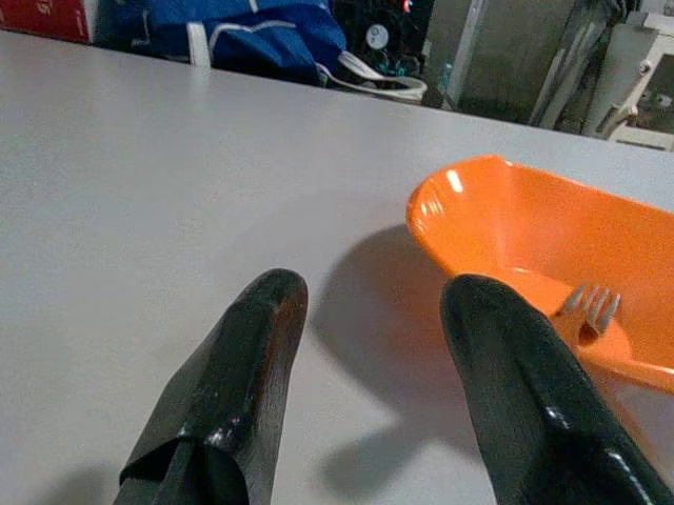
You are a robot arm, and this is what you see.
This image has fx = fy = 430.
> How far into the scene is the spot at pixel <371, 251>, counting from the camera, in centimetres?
~28.8 centimetres
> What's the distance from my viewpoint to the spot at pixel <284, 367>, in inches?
~3.3 inches
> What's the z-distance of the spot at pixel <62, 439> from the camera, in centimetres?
~15.1 centimetres
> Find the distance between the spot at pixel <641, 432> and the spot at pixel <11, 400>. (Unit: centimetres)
~26.3 centimetres
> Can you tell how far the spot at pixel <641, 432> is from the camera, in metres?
~0.191 metres
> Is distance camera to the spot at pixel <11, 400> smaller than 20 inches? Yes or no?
yes
